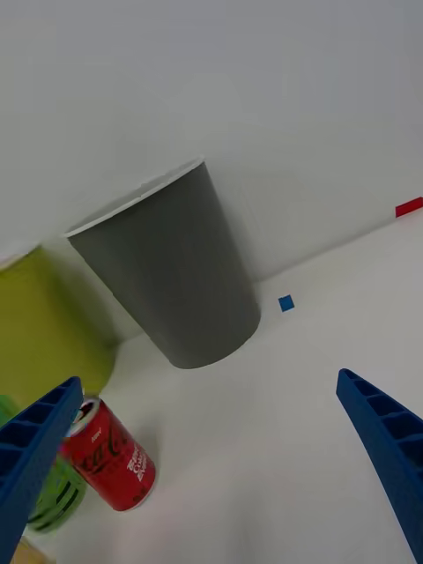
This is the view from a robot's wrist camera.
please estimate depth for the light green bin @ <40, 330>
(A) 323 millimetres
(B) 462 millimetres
(B)
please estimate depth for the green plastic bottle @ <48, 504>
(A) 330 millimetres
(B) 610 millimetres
(A)
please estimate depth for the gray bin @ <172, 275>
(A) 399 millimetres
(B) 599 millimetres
(A)
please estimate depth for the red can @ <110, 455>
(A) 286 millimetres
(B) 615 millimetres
(A)
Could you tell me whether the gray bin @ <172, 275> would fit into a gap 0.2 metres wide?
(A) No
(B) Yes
(B)
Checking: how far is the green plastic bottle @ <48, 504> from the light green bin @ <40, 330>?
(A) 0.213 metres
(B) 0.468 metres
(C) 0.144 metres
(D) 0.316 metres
(A)
